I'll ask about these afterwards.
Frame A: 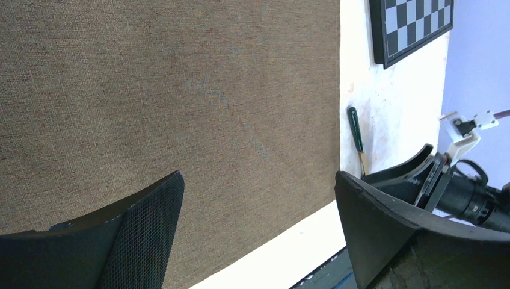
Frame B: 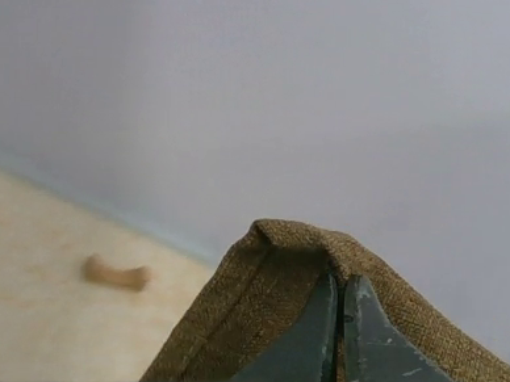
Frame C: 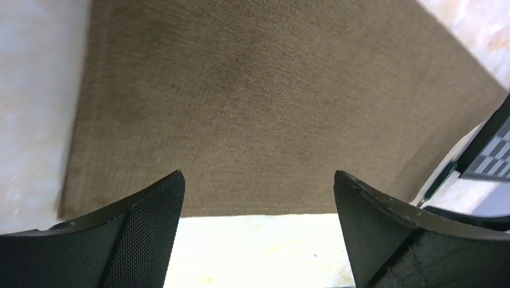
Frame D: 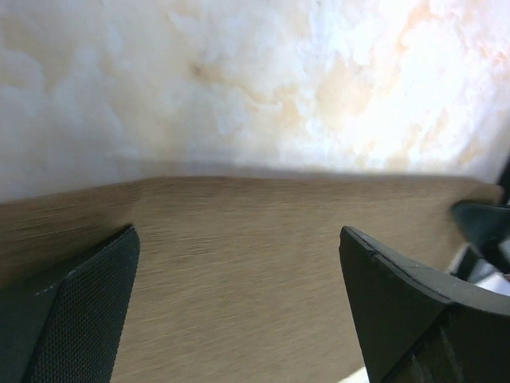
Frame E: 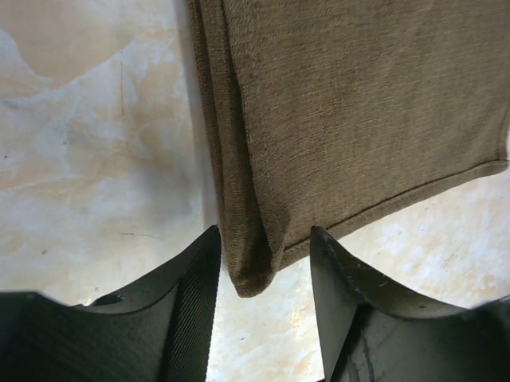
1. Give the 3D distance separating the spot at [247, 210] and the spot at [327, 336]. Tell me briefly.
I'd say 72 mm.
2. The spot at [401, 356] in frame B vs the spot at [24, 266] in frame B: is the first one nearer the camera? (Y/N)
Y
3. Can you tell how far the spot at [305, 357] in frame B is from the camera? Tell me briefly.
It's roughly 89 mm from the lens.
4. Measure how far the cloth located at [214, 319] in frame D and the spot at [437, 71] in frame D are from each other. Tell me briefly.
Looks like 235 mm.
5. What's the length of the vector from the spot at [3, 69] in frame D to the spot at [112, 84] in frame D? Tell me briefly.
Straight line: 33 mm.
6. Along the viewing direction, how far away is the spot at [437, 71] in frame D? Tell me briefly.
Estimated at 258 mm.
